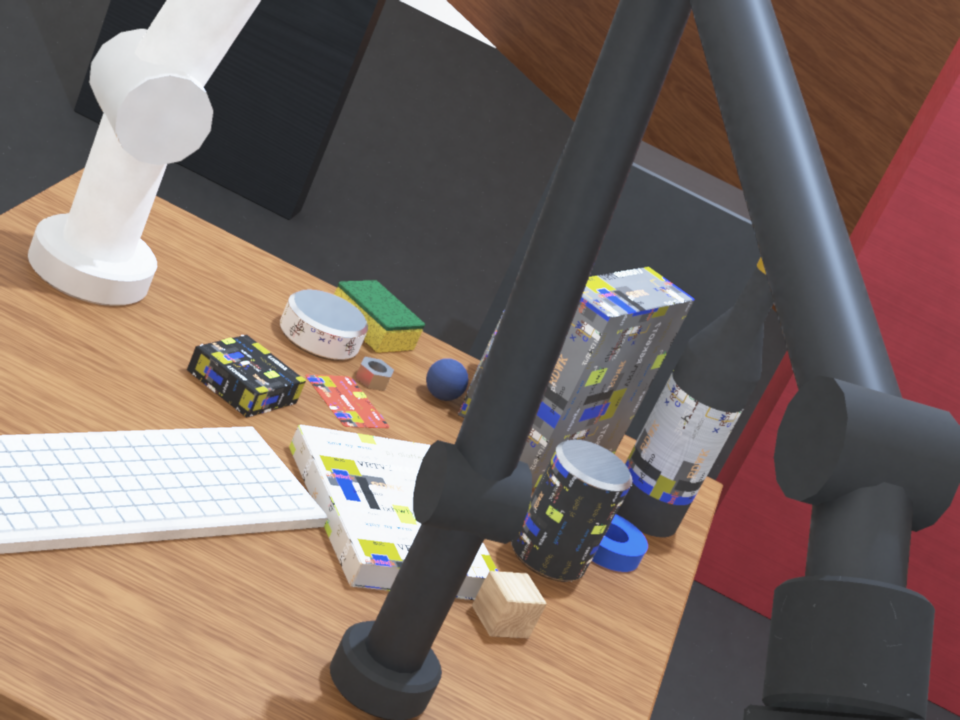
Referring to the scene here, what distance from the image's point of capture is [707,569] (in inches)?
143.52

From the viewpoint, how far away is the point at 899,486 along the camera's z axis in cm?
86.8

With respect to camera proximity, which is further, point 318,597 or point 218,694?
point 318,597

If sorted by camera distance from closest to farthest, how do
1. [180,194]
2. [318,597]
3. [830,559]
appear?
[830,559] → [318,597] → [180,194]

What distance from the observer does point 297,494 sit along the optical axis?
157.7cm

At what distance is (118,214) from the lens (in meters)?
1.73

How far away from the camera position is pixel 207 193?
4.32 m

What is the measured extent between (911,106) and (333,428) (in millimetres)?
3434

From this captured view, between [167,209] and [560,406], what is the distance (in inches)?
20.83

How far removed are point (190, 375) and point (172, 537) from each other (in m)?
0.27

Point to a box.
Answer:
[246,375]

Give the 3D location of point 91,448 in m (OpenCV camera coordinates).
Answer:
(-0.318, 0.072, 1.513)

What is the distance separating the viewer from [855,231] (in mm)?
3673

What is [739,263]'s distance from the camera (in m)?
3.41

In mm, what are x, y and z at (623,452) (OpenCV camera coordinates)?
(150, 97, 1935)

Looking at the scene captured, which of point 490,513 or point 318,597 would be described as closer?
point 490,513

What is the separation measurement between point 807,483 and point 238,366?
0.91 m

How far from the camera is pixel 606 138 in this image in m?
1.25
